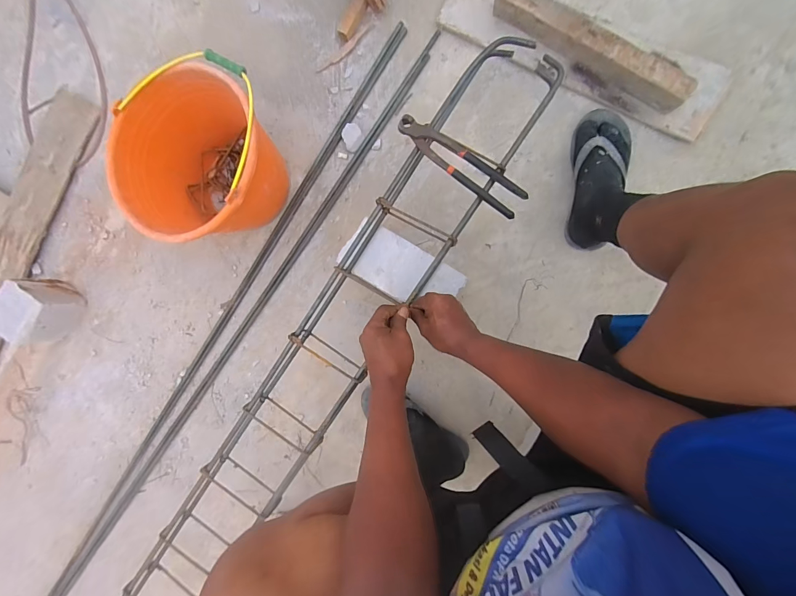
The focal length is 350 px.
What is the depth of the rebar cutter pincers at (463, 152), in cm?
54.6
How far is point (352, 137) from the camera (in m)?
0.784
